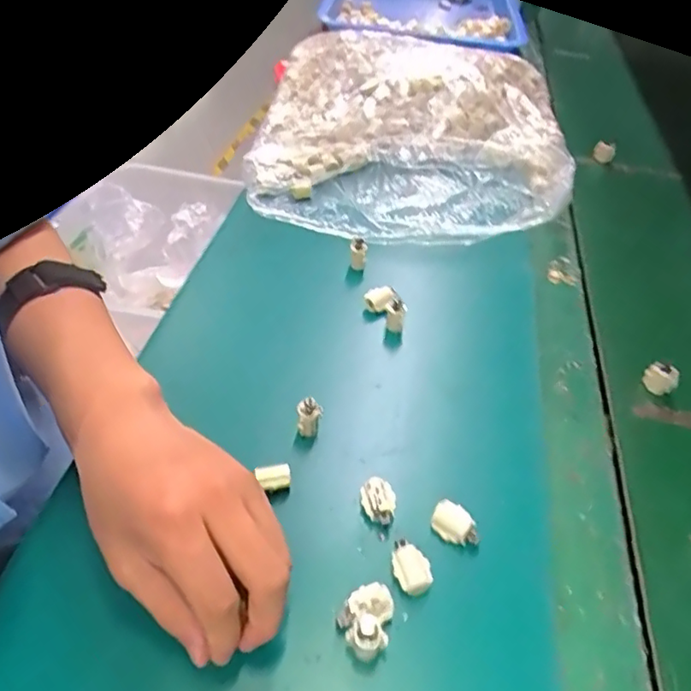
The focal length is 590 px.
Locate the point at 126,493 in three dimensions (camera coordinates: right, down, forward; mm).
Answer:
(-104, 71, 280)

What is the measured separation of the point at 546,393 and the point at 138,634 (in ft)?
1.051

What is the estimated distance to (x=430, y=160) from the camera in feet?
2.249

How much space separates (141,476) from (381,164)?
49.9cm

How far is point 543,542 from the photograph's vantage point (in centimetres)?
35.6

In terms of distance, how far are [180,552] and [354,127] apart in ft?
1.877

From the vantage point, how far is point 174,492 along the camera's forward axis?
0.898ft

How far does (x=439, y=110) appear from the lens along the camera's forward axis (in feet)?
2.275

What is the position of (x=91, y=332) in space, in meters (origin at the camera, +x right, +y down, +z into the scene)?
(-0.158, -0.008, 0.366)

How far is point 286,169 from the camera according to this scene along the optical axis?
629mm

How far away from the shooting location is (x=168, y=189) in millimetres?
1268

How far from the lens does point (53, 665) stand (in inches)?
12.11

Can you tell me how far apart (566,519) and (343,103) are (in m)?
0.525

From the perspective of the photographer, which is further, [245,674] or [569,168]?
[569,168]

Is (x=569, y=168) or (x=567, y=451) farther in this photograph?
(x=569, y=168)

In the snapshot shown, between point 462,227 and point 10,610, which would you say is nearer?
point 10,610

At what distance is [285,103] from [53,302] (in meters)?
0.471

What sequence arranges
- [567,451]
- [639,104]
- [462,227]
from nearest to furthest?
[567,451], [462,227], [639,104]

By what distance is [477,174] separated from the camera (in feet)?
2.158

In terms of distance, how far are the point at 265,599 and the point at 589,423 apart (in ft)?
0.886

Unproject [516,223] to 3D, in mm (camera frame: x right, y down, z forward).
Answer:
(168, -119, 576)

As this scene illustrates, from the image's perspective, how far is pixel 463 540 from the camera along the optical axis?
0.344m

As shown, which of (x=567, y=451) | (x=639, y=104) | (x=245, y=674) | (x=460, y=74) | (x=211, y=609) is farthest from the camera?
(x=639, y=104)
